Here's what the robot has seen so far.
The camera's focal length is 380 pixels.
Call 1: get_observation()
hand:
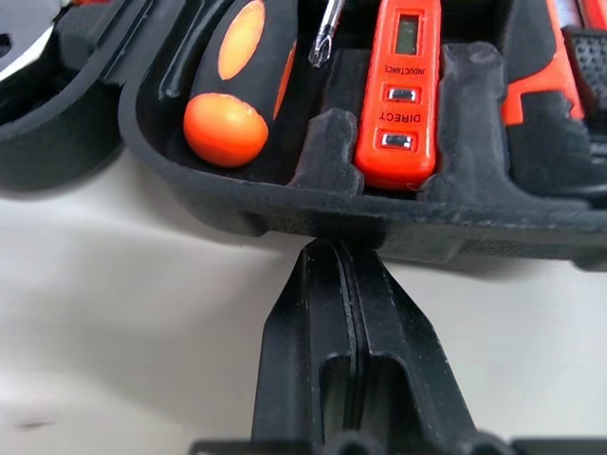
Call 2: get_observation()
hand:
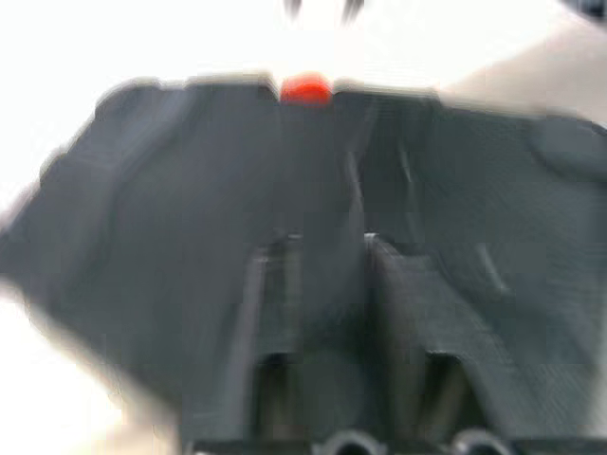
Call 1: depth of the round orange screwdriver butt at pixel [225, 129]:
9.7 centimeters
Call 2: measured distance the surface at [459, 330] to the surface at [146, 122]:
15.6 centimeters
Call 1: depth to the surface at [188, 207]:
8.9 centimeters
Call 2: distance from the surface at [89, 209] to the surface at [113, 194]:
1.2 centimeters
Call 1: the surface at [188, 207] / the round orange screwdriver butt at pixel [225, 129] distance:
2.3 centimeters
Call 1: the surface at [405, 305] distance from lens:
6.8 centimeters
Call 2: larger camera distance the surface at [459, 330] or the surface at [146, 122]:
the surface at [146, 122]
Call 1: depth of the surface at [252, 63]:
10.4 centimeters
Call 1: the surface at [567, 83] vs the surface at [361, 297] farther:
the surface at [567, 83]
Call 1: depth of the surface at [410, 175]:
8.7 centimeters
